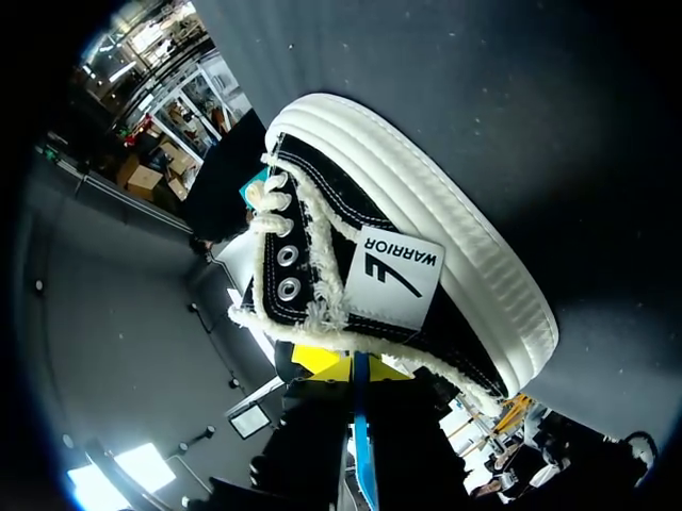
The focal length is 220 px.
From where the camera is, is the point at (215,274) the more distant one compared to the shoe at (426,256)? Write 1 for yes and 0 for no.
1
Compared with the point at (187,372), is the point at (264,220) closer to the camera? Write 1 for yes and 0 for no.
1
Let me check the distance from the shoe at (426,256) to the point at (187,372). A rough figure will do.
That's roughly 3.1 m.
Of the point at (213,266) and the point at (382,238), which sits deeper in the scene?
The point at (213,266) is further.
camera to the point at (224,277) longer than camera to the point at (451,423)? Write 1 for yes and 0 for no.
1
The point at (224,277) is how far from the point at (213,266)? A rough figure will do.
My estimate is 0.3 m.
